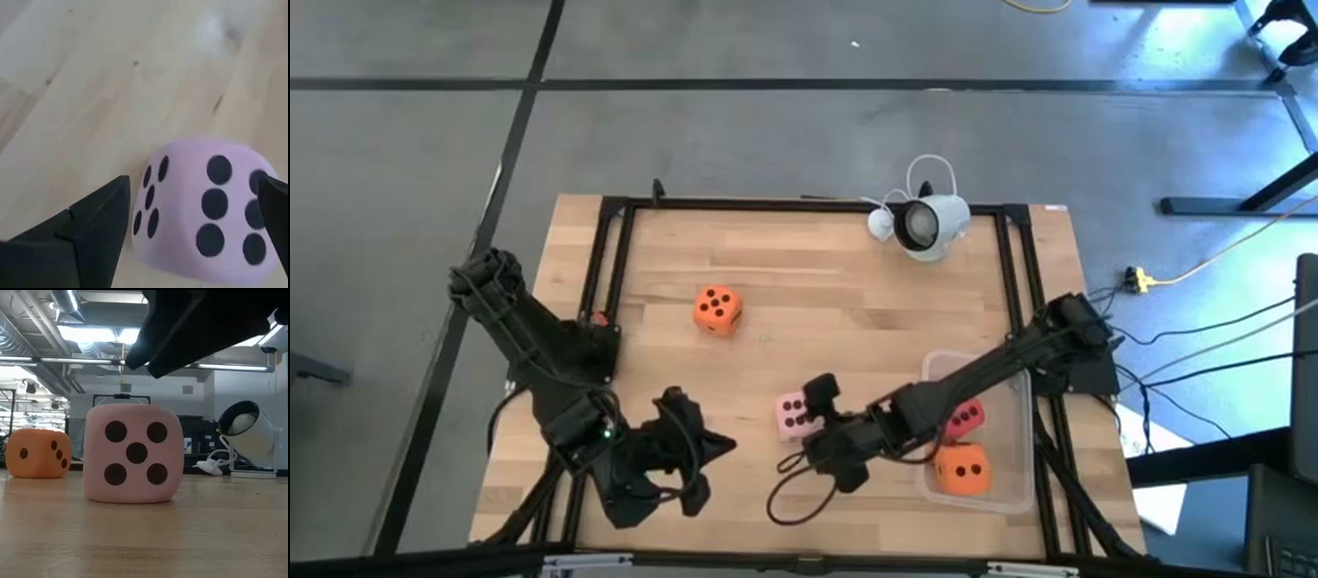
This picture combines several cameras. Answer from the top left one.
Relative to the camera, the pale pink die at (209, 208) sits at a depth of 5.5 inches.
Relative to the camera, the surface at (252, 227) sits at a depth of 5.7 inches.
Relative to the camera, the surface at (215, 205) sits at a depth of 5.6 inches.
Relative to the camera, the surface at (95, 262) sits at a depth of 2.9 inches.
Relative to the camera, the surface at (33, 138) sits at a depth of 7.8 inches.
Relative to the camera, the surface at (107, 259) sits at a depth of 3.2 inches.
